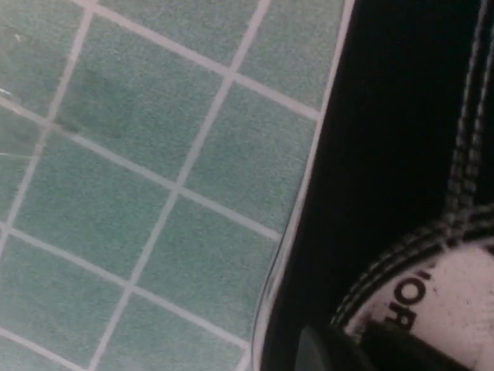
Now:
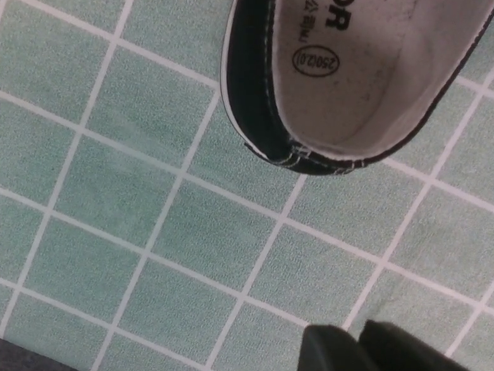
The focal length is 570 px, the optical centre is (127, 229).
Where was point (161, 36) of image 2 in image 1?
[185, 287]
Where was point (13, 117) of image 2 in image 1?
[12, 357]
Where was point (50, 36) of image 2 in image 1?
[57, 276]
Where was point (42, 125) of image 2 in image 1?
[44, 368]
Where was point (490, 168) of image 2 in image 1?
out of view
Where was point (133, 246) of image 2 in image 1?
out of view
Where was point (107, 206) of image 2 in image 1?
out of view
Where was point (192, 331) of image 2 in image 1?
out of view
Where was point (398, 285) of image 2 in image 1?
out of view
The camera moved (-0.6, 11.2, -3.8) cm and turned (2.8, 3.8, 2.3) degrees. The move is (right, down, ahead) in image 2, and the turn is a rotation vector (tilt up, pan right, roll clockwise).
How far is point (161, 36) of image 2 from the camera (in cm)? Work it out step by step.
In image 1: (185, 287)
Lens distortion: small
Corrected for the turn = (185, 287) rotated by (-2.8, -3.8, -2.3) degrees = (150, 313)
Shift in y = 313 - 36 = 277 px
Pixels from centre = 313 - 229 = 84 px
Depth = (focal length · move down - pixels from centre · move ahead) / shift = (570 · 11.2 - 84 · (-3.8)) / 277 = (6384 - (-319.2)) / 277 = 6703.2 / 277 = 24.2 cm
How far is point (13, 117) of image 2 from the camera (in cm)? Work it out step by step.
In image 1: (12, 357)
Lens distortion: small
Corrected for the turn = (12, 357) rotated by (-2.8, -3.8, -2.3) degrees = (-24, 394)
Shift in y = 394 - 117 = 277 px
Pixels from centre = 394 - 229 = 165 px
Depth = (focal length · move down - pixels from centre · move ahead) / shift = (570 · 11.2 - 165 · (-3.8)) / 277 = (6384 - (-627)) / 277 = 7011 / 277 = 25.3 cm
